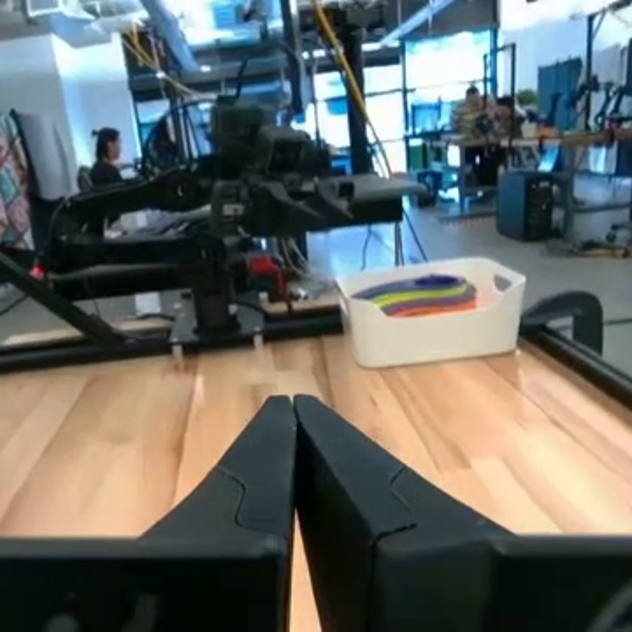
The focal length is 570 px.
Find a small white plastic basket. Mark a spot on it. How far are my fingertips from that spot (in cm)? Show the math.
Where the fingertips would meet: pixel (297, 414), depth: about 10.9 cm
Small white plastic basket: pixel (455, 334), depth: about 62.5 cm
Forward = object depth - fingertip depth = 62.5 - 10.9 = 51.6 cm
Right of the fingertips: about 22.4 cm
Down from the fingertips: about 0.1 cm
Distance = sqrt(forward^2 + right^2 + down^2) = sqrt(51.6^2 + 22.4^2 + 0.1^2) = 56.3 cm
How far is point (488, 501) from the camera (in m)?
0.398
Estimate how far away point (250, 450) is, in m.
0.080
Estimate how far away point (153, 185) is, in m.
0.734
